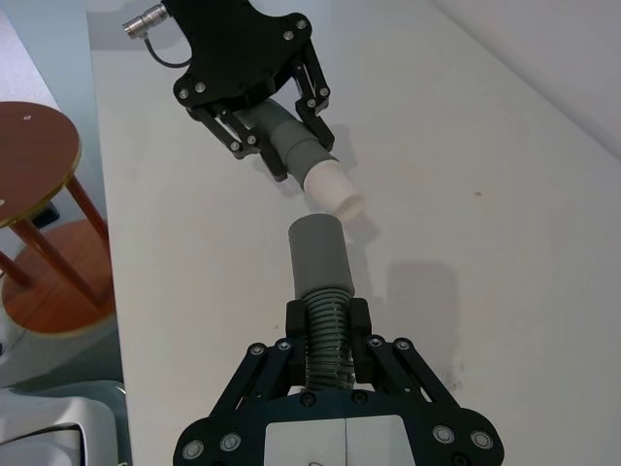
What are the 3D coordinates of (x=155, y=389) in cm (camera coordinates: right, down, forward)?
(-10.4, 10.4, 25.1)

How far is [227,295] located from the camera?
0.947 ft

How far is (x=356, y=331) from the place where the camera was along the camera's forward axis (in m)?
0.154

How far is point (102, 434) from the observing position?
0.672m

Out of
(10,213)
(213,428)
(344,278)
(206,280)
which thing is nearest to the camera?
(213,428)

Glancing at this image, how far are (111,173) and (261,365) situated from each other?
0.292 meters

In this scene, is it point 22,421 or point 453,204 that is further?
point 22,421

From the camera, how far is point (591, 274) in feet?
1.010

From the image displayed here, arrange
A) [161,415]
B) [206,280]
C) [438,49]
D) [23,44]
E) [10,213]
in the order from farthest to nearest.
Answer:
[23,44] > [10,213] > [438,49] > [206,280] > [161,415]

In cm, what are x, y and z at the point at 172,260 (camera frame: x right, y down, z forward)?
(-11.2, 2.2, 30.5)

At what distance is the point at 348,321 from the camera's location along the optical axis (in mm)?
161

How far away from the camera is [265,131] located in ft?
0.752

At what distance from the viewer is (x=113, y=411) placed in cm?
78.2

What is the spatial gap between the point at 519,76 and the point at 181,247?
16.90 inches

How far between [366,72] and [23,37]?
6.026 feet

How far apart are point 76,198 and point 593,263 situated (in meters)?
1.016

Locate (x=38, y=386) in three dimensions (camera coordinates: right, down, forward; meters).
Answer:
(-0.646, 0.363, 0.890)

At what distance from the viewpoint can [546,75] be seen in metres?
0.442

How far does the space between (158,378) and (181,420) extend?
33 mm

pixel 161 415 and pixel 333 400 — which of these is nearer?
pixel 333 400

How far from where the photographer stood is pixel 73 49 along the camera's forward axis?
5.062ft

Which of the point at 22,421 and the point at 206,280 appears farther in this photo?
the point at 22,421

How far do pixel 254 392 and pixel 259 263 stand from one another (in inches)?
7.18
